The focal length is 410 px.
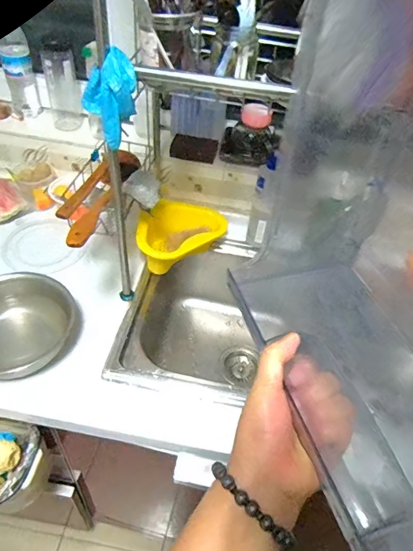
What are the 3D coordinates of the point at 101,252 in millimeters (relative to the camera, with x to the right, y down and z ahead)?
(-233, -51, 904)

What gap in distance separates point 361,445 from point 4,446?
2.083 ft

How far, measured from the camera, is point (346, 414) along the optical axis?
319mm

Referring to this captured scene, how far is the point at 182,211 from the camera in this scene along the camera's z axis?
0.92m

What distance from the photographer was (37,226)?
36.95 inches

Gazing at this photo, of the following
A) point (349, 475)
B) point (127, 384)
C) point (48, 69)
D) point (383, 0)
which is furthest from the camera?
point (48, 69)

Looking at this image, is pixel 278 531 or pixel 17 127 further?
pixel 17 127

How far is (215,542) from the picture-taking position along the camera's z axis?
286 mm

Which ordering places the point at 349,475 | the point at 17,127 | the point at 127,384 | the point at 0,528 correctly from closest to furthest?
the point at 349,475
the point at 127,384
the point at 17,127
the point at 0,528

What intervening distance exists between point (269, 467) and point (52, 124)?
0.94 m

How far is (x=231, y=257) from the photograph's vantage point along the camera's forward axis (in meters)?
0.99

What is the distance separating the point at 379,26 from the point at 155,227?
694 mm

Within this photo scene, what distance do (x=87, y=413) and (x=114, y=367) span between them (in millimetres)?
85

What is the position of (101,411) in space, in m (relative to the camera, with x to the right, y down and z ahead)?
(-0.173, 0.223, 0.665)

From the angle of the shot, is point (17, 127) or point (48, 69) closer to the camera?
point (48, 69)

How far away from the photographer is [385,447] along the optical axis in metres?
0.31

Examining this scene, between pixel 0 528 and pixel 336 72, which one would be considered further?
pixel 0 528

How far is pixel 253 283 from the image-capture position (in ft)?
3.33

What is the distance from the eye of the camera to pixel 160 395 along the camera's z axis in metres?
0.69

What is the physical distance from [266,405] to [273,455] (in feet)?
0.12

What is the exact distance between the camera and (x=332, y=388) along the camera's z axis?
0.33m

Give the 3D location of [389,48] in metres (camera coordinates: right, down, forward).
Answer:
(0.130, -0.161, 0.288)

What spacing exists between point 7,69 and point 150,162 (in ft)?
1.30
